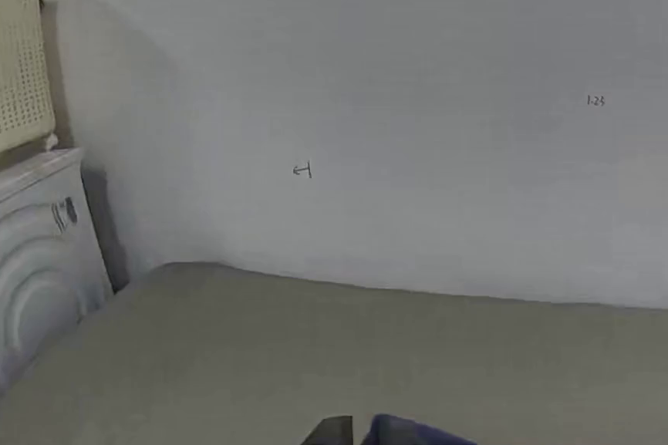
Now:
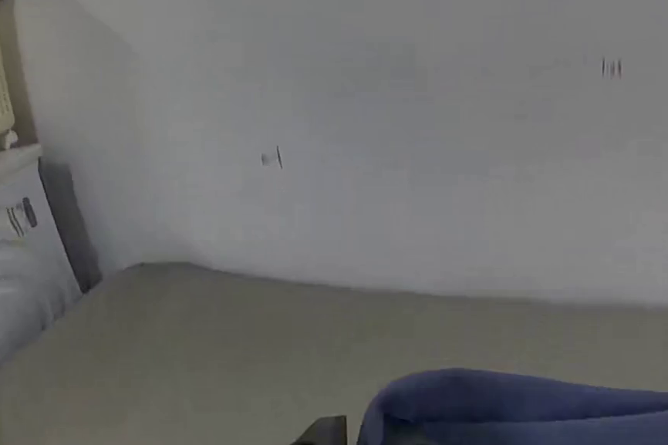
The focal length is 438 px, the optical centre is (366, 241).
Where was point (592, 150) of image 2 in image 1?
[579, 171]
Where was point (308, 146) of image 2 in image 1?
[337, 161]
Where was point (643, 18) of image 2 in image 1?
[626, 61]
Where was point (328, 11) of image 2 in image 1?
[361, 46]
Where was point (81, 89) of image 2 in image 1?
[123, 100]
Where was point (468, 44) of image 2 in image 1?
[479, 80]
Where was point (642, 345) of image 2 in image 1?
[622, 336]
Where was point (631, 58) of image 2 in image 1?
[614, 94]
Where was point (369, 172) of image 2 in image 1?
[390, 186]
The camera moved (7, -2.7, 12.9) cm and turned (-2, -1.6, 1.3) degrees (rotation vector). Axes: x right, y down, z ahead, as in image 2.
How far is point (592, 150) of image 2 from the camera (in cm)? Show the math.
Same point in image 1: (579, 171)
Lens distortion: too large to triangulate
Depth ~ 71.6 cm
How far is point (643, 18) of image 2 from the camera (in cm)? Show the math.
Same point in image 1: (626, 61)
Lens distortion: too large to triangulate
Depth ~ 58.7 cm
